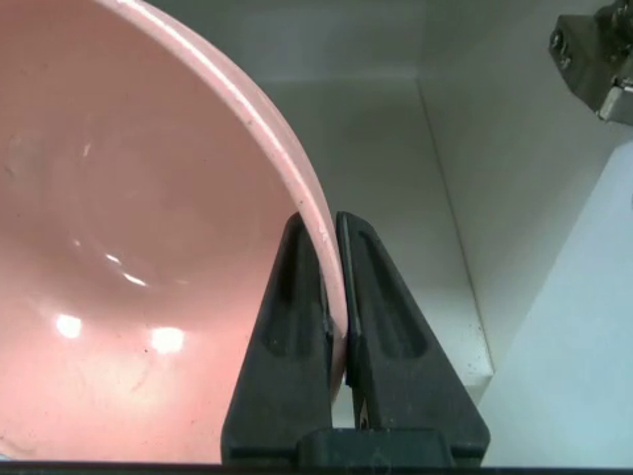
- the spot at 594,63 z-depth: 178 mm
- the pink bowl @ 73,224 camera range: 150 mm
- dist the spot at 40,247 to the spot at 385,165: 482 mm
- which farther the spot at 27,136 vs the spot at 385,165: the spot at 385,165
